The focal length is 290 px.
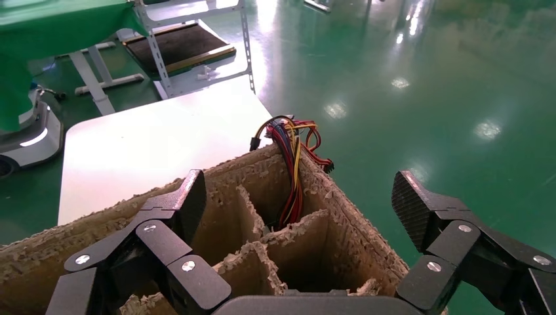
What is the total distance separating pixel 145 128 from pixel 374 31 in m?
2.657

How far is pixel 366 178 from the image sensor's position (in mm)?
1545

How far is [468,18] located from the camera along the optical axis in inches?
119.34

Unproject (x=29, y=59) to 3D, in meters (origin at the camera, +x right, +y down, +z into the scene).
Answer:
(-0.935, -0.379, 1.059)

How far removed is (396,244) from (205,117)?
0.996m

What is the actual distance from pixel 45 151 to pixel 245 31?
1303 millimetres

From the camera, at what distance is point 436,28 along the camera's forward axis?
2.871m

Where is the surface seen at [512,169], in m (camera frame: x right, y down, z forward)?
(1.294, 0.050, 1.576)

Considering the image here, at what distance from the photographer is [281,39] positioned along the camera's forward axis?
9.028 ft

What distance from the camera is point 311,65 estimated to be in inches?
94.09

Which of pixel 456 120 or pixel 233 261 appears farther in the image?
pixel 456 120

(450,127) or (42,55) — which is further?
(450,127)

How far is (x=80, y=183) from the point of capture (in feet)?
2.349

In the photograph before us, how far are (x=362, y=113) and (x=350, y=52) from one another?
0.882 m

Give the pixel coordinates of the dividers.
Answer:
(262, 262)

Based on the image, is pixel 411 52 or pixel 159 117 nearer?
pixel 159 117

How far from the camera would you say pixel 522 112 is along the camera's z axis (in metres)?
1.916

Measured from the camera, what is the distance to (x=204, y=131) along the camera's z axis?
85.1cm
